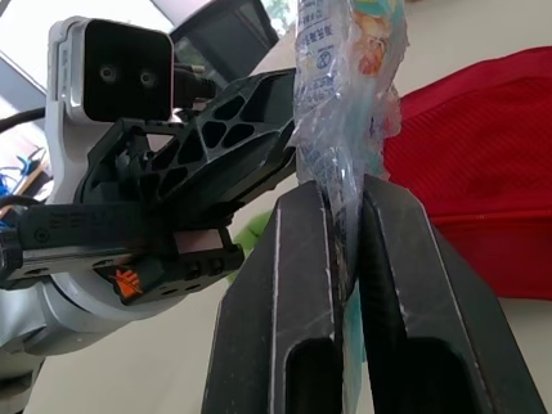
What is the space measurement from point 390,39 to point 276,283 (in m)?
0.061

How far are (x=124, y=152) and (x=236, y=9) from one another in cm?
92.6

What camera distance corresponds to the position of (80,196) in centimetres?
18.9

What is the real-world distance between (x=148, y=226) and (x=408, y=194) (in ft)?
0.354

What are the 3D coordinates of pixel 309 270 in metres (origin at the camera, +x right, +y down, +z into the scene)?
(0.004, 0.008, 0.067)

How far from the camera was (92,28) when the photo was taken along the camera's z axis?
0.640ft

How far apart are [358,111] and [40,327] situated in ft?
0.627

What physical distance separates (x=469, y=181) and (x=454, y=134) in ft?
0.145

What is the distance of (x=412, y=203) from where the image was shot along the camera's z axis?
0.082 meters

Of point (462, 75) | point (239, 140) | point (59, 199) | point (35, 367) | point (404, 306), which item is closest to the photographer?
point (404, 306)

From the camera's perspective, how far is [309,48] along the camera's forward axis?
98 millimetres

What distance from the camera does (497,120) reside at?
29.2 centimetres

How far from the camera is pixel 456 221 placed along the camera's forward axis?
26.6cm

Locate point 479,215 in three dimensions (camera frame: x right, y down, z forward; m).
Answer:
(0.105, 0.004, 0.258)

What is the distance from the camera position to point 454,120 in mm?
319

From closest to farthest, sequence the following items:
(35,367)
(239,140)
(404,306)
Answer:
1. (404,306)
2. (239,140)
3. (35,367)

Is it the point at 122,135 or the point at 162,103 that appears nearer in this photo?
the point at 122,135

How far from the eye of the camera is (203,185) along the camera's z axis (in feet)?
0.516

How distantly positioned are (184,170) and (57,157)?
76mm

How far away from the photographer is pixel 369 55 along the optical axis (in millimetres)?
96

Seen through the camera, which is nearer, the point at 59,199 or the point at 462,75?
the point at 59,199

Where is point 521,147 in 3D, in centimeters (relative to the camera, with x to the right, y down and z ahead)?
(13.4, -3.3, 27.0)
